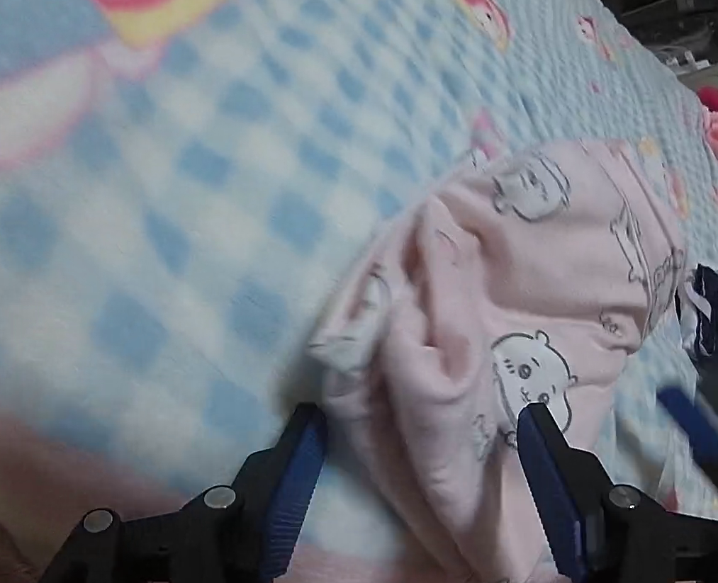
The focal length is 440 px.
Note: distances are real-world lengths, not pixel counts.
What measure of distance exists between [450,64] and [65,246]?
23.0 centimetres

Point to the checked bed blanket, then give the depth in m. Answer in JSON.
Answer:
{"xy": [160, 227], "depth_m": 0.099}

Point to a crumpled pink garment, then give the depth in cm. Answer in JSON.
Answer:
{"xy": [500, 312], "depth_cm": 12.7}

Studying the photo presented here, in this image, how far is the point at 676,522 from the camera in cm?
5.8

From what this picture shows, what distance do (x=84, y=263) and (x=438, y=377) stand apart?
0.085 m

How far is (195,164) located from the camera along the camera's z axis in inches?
4.32

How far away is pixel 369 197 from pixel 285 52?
67 mm

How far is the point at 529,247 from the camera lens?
0.417ft

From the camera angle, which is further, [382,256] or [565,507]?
[382,256]

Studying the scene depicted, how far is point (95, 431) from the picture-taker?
76mm

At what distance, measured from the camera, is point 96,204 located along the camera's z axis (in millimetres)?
87

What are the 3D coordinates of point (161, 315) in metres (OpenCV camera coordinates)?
(-0.045, 0.005, 0.092)

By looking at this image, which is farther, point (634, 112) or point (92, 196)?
point (634, 112)

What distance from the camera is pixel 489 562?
0.331 feet

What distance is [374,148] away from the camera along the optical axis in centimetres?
16.0

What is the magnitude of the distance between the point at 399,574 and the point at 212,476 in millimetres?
69

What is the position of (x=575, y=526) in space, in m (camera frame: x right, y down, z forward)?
(0.039, 0.044, 0.065)

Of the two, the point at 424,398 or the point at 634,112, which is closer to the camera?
the point at 424,398

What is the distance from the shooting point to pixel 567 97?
15.39 inches
